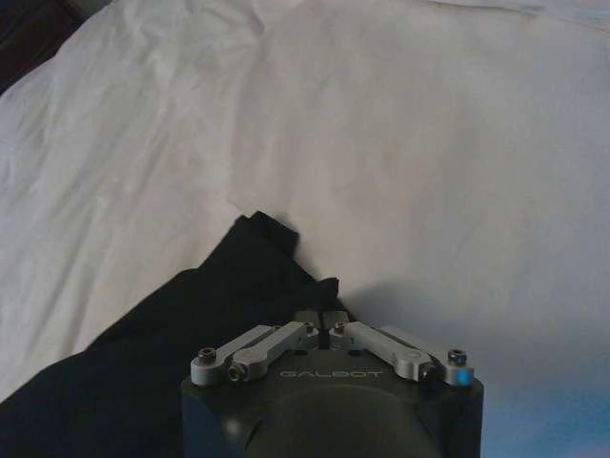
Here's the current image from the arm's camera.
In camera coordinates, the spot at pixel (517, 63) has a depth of 268 mm.
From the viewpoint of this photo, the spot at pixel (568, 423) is 169 mm away.
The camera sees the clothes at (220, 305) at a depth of 288 mm.
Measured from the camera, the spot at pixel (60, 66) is 1076 mm away.
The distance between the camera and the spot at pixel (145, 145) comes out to 532 mm.
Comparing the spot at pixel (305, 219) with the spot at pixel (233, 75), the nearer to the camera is the spot at pixel (305, 219).
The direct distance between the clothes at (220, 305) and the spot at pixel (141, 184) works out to 261 mm.
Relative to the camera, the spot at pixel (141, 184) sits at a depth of 473 mm.
